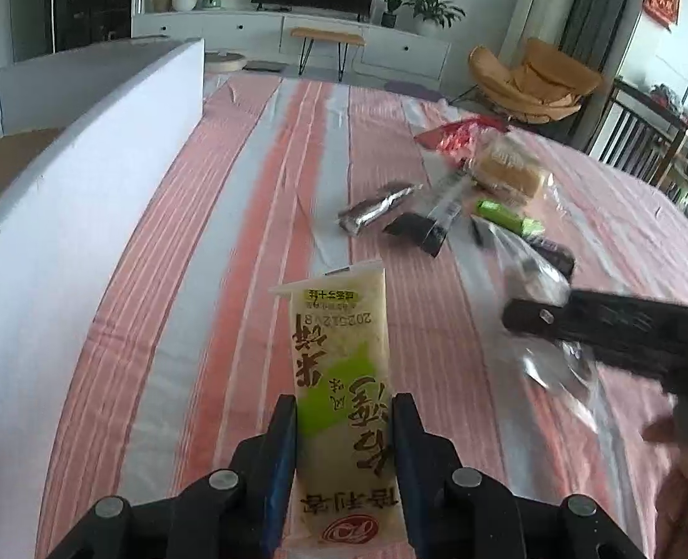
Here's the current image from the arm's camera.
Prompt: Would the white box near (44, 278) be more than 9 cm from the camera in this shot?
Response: yes

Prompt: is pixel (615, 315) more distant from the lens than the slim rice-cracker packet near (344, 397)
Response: yes

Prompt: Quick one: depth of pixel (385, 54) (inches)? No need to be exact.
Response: 96 in

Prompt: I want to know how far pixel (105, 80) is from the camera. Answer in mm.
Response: 321 mm

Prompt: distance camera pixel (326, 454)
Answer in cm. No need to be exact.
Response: 10 cm

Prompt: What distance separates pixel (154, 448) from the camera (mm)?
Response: 153 mm

